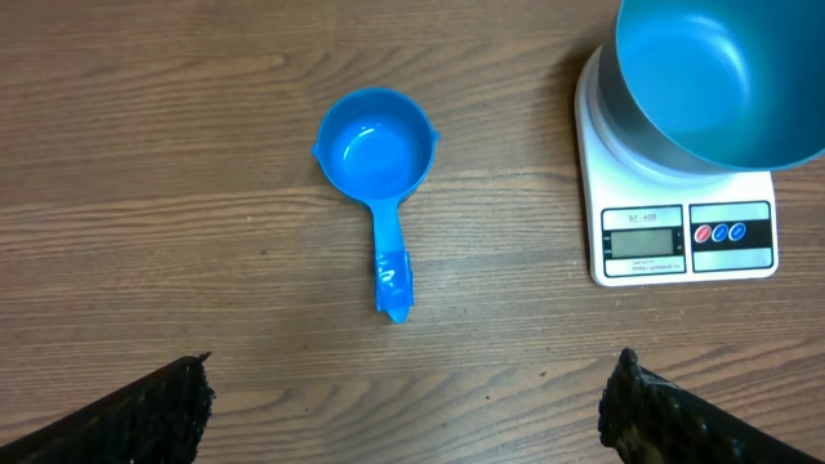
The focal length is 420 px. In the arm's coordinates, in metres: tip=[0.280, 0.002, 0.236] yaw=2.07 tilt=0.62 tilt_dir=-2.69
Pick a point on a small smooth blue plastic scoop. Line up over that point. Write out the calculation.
Small smooth blue plastic scoop: pixel (374, 150)
Going straight down, the gripper lands at: (401, 323)
Error right in the image ≈ -0.025 m
Error up in the image ≈ 0.142 m
Image right, in the arm's axes = (cos(yaw), sin(yaw)) = (cos(2.07), sin(2.07)) = (-0.479, 0.878)
Image up, in the arm's axes = (-sin(yaw), cos(yaw)) = (-0.878, -0.479)
Move = error right · image right + error up · image up = -0.025 · (-0.479, 0.878) + 0.142 · (-0.878, -0.479) = (-0.113, -0.090) m
New position = tip + move = (0.280, 0.002) + (-0.113, -0.090) = (0.167, -0.088) m
Distance to move = √((-0.113)² + (-0.090)²) = 0.144 m
Lined up before the move (within 0.02 m)? 0.144 ≥ 0.02, so no
